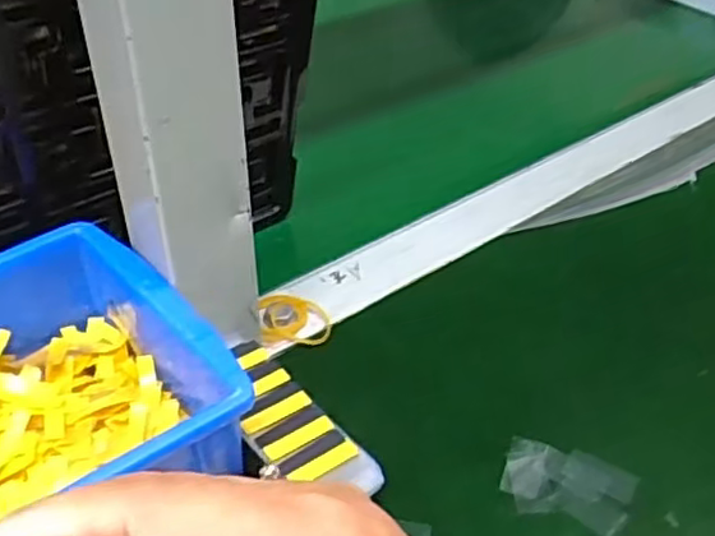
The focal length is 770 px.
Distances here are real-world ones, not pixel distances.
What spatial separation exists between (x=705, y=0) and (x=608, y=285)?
48.2 centimetres

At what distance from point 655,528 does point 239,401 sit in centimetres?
18.4

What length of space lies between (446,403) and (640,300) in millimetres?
129

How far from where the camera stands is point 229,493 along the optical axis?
6.51 inches

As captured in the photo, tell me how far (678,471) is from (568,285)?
0.125 meters

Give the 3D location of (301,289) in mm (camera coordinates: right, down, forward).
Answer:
(-30, 12, 431)

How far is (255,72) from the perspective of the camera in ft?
1.306

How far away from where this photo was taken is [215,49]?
288 mm

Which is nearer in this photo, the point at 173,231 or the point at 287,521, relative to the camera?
the point at 287,521

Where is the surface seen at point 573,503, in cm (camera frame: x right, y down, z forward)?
(9.4, 10.2, 32.1)

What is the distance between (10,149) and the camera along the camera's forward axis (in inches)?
13.21

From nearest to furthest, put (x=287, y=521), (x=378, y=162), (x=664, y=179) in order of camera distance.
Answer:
1. (x=287, y=521)
2. (x=664, y=179)
3. (x=378, y=162)

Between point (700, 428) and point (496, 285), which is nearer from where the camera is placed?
point (700, 428)

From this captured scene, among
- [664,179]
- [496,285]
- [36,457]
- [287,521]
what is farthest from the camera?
[664,179]

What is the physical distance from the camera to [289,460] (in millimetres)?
306

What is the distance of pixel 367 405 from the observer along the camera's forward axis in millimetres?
362

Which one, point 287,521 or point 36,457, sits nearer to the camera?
point 287,521

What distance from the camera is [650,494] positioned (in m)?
0.327

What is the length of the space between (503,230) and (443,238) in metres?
0.039

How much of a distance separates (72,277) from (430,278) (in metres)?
0.186

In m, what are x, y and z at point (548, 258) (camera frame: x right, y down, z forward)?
(0.112, -0.006, 0.449)

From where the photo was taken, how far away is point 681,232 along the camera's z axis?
46.2 cm

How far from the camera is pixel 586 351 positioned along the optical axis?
0.387 meters
